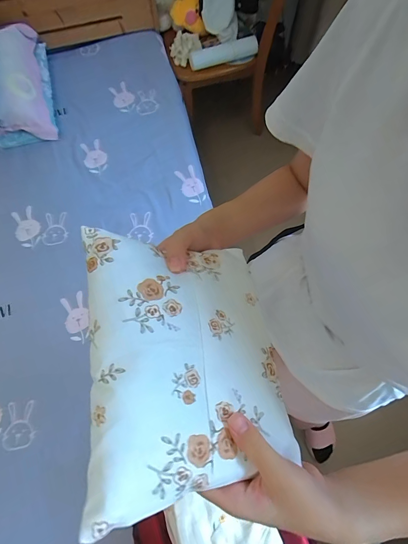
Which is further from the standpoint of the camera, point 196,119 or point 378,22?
point 196,119

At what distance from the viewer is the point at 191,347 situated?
245 mm

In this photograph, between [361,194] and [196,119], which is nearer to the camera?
[361,194]

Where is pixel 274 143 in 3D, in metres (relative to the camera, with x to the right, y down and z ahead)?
(0.369, -0.671, 1.579)

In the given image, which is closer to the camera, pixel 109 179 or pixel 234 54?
pixel 109 179

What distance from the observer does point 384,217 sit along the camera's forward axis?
0.862 feet

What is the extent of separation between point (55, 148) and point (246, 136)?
0.876 metres

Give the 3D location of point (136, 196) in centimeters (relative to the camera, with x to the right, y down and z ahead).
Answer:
(-24.6, -27.2, 109.8)

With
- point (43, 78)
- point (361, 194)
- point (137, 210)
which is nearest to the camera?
point (361, 194)

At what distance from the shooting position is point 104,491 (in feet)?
0.612

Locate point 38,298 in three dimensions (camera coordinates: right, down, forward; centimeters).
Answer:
(-51.8, 8.3, 95.2)

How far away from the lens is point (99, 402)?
21.6 cm

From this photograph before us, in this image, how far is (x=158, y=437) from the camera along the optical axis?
0.207m

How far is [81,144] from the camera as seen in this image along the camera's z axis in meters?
1.142

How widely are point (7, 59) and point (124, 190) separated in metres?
0.588

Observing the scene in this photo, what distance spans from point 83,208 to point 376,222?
3.223 ft

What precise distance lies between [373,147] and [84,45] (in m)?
1.440

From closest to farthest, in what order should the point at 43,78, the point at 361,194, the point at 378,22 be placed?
the point at 378,22 → the point at 361,194 → the point at 43,78

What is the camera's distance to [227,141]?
4.874 feet

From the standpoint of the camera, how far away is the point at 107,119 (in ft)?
3.984

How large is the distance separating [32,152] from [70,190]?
23.8cm

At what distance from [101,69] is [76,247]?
813 mm

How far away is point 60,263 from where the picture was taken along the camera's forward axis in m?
1.000
